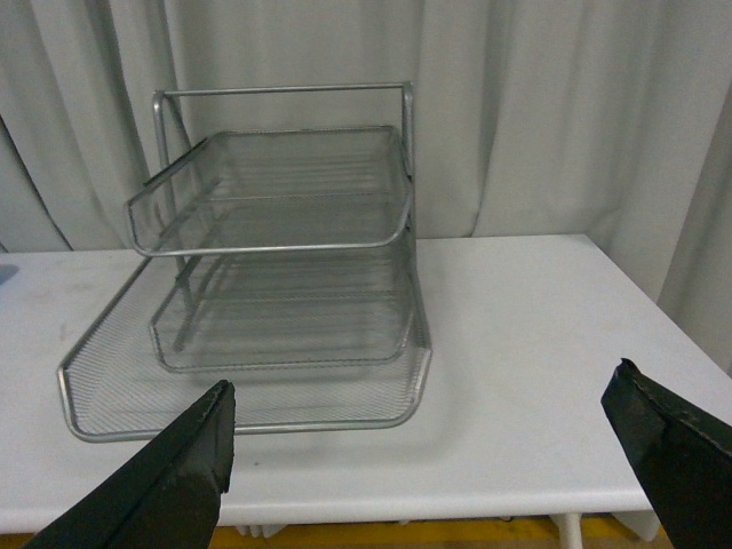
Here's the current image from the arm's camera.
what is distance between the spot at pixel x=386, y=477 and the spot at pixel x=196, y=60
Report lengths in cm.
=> 55.2 cm
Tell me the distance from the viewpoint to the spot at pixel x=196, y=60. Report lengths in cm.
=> 58.9 cm or so.
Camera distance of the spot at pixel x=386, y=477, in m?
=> The camera is 0.380 m from the spot at pixel x=386, y=477.
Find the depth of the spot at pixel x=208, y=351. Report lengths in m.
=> The spot at pixel x=208, y=351 sits about 0.513 m away.
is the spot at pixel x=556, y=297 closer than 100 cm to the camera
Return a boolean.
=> true
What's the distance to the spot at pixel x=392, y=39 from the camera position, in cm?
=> 59.1 cm or so.
